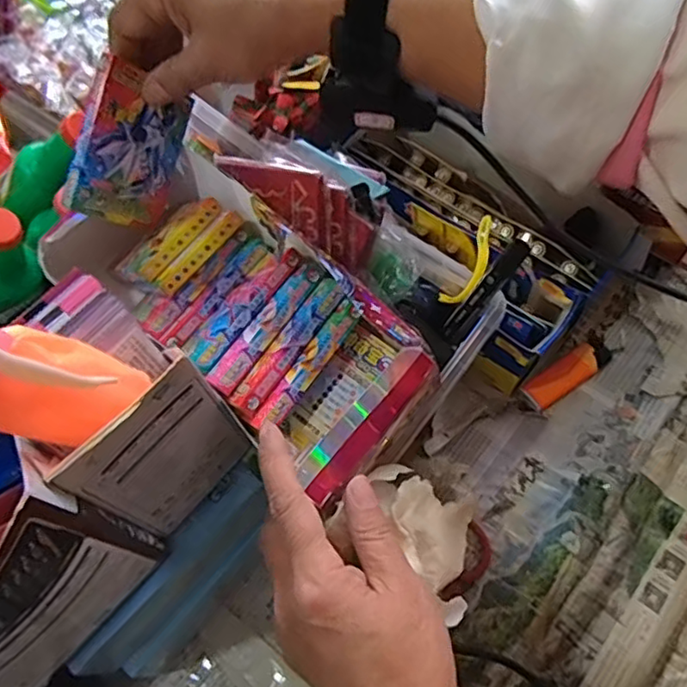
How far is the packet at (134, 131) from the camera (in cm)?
37.3
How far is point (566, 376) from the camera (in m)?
0.501
